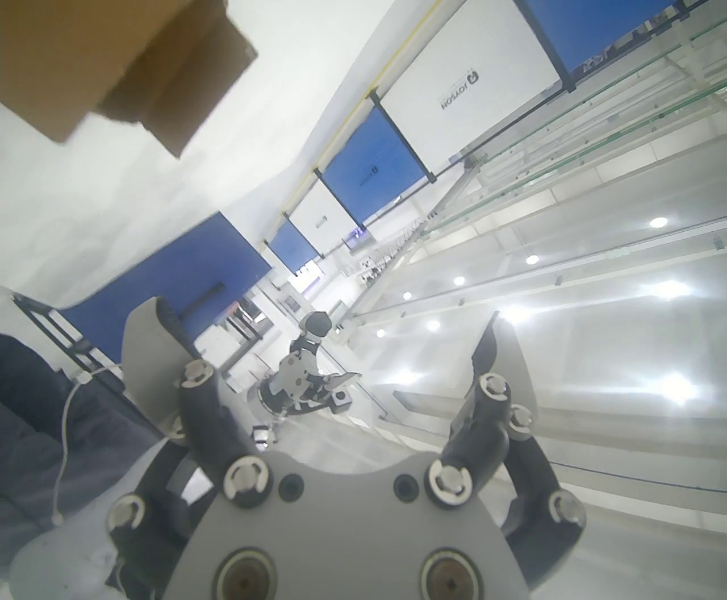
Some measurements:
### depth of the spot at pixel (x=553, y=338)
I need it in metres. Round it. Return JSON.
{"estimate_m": 4.35}

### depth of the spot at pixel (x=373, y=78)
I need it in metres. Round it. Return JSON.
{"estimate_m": 2.59}

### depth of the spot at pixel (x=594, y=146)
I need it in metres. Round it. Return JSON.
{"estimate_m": 4.31}

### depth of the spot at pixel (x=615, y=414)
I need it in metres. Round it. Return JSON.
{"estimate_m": 3.49}

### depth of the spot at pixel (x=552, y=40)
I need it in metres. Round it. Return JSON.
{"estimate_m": 1.84}

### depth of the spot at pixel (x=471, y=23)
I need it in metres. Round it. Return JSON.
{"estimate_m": 2.10}

